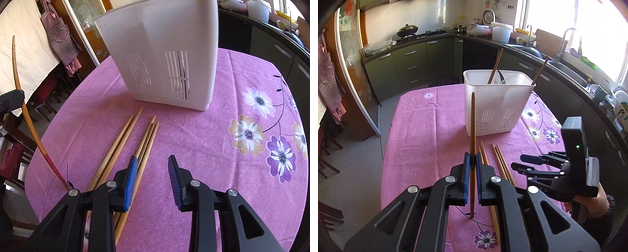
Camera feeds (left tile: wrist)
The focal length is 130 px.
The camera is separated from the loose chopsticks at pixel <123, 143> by 175 millimeters.
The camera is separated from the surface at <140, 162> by 155 millimeters.
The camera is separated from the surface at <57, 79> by 1341 millimeters.
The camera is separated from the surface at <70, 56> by 892 millimeters.
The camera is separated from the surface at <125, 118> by 205 millimeters.
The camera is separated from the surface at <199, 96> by 157 millimeters.
